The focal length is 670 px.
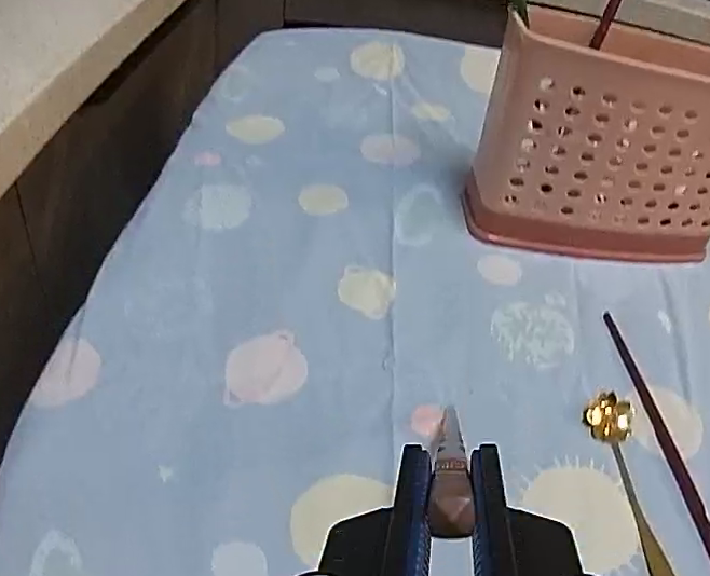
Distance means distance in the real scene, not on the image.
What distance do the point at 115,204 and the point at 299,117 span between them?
22.6 cm

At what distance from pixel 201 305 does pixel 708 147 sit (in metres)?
0.323

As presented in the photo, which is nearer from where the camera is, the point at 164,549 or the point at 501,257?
the point at 164,549

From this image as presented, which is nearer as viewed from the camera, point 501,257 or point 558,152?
point 558,152

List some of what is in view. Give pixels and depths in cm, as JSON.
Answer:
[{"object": "blue spotted tablecloth", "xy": [255, 260], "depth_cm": 39.3}, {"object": "pink utensil holder", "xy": [611, 152], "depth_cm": 37.6}, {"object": "dark red chopstick", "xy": [676, 470], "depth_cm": 30.4}]

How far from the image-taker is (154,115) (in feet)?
2.251

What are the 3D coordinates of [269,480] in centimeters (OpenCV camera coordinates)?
(-4.0, 8.6, 28.9)

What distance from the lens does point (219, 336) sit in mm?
349

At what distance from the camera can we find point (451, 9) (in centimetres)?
80.8

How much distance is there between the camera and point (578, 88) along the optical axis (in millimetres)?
354

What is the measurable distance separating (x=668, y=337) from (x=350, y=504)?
0.746ft

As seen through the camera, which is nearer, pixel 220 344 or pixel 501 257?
pixel 220 344

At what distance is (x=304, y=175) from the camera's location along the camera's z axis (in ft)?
1.509

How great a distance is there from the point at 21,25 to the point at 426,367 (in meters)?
0.460

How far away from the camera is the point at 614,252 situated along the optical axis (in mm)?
429

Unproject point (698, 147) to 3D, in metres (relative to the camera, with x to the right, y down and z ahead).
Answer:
(0.213, -0.090, 0.370)

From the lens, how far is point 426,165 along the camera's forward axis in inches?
19.08

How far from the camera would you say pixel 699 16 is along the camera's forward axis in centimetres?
75.1
